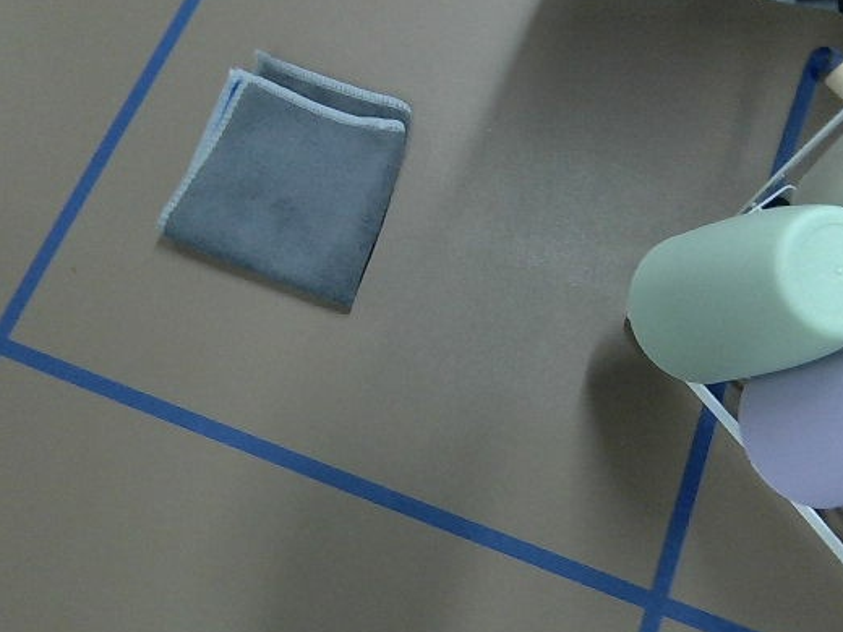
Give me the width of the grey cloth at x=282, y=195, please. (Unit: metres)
0.124 metres
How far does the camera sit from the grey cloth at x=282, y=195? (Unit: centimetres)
45.6 centimetres
